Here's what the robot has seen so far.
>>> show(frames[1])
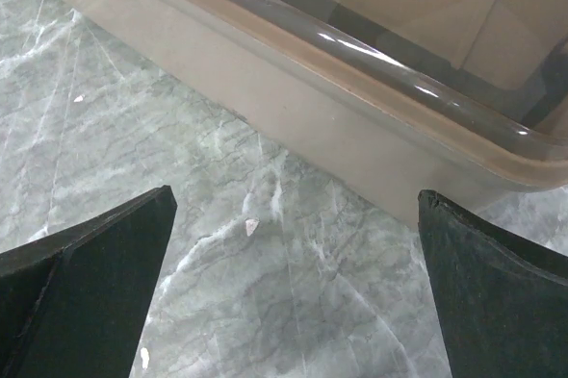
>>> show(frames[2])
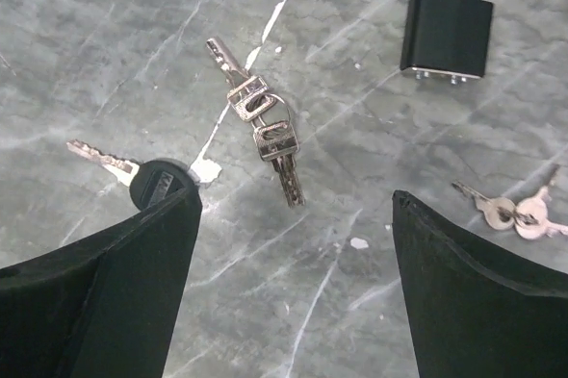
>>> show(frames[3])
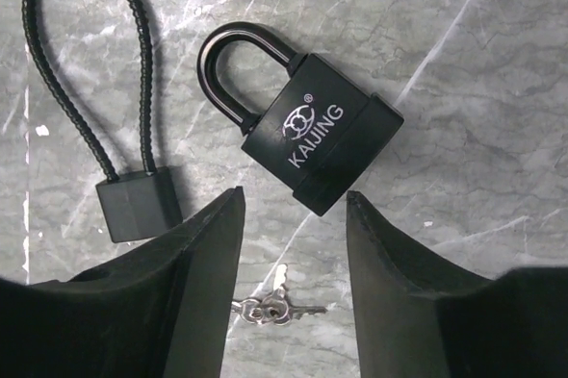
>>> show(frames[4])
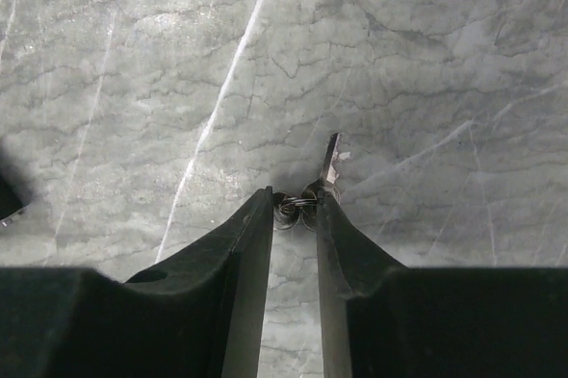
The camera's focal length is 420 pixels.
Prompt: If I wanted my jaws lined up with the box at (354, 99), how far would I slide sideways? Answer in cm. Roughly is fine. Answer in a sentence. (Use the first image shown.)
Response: Seen from the wrist camera, the box at (354, 99) is offset from the fingertips by 2 centimetres to the right.

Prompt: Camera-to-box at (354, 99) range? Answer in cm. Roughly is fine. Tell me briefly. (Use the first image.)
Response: The depth of the box at (354, 99) is 13 centimetres.

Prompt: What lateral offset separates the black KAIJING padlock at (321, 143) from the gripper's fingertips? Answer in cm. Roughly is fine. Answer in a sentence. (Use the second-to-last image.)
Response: The left/right displacement of the black KAIJING padlock at (321, 143) relative to the tool tip is 1 centimetre to the right.

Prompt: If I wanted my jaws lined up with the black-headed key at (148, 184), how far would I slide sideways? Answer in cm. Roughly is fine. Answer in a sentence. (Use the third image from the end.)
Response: Measured sideways from the fingers, the position of the black-headed key at (148, 184) is 7 centimetres to the left.

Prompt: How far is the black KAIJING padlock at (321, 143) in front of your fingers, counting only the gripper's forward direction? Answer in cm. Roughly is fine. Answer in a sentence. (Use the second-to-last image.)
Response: Measured along the approach axis, the fingertips are short of the black KAIJING padlock at (321, 143) by 3 centimetres.

